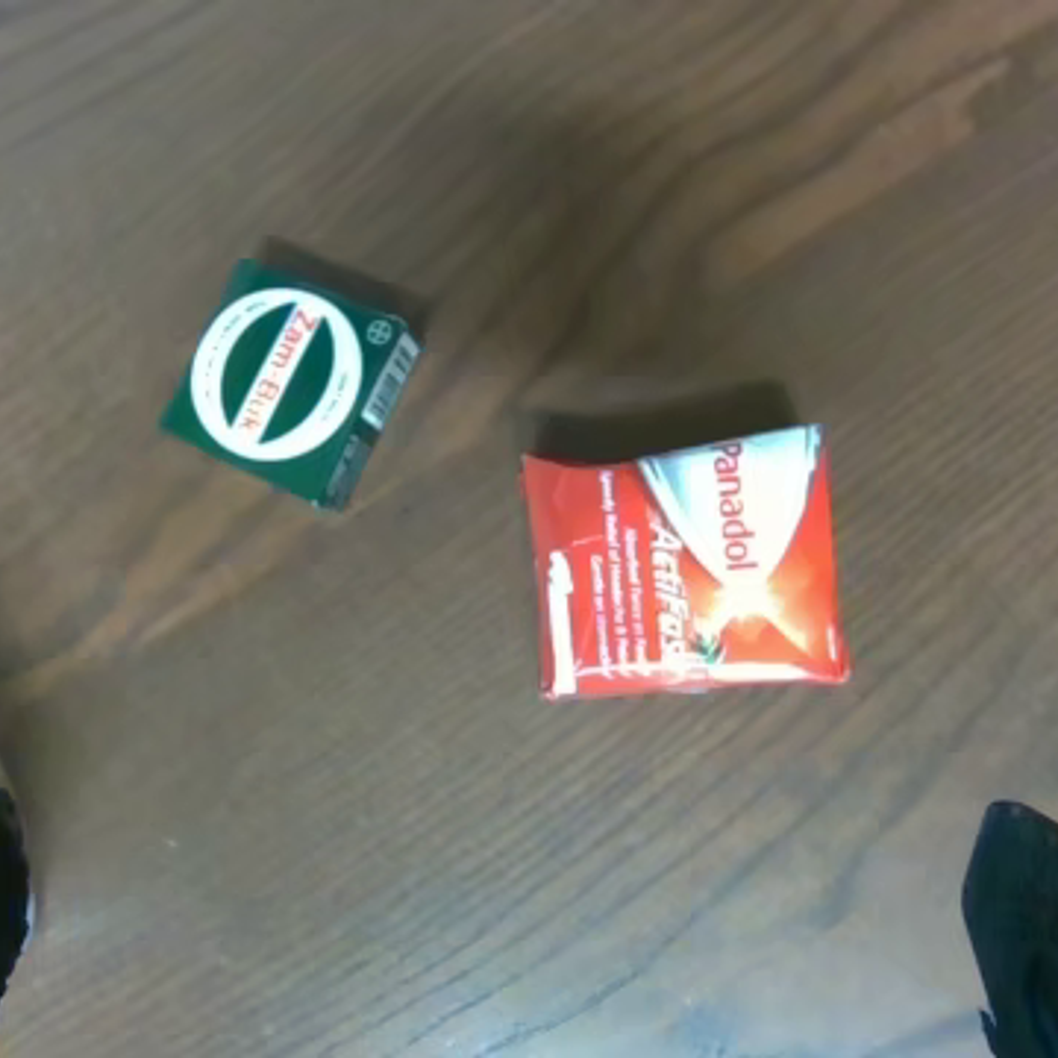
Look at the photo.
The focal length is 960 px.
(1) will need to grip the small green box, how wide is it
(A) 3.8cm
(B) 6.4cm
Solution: B
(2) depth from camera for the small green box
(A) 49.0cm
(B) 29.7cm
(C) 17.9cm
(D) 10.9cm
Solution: B
